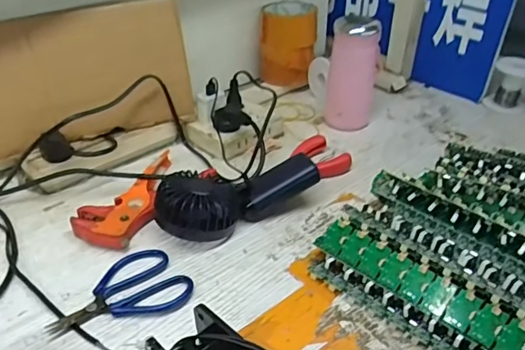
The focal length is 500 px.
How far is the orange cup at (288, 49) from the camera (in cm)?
79.1
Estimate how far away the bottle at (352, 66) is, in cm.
70.5
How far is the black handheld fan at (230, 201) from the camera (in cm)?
55.3
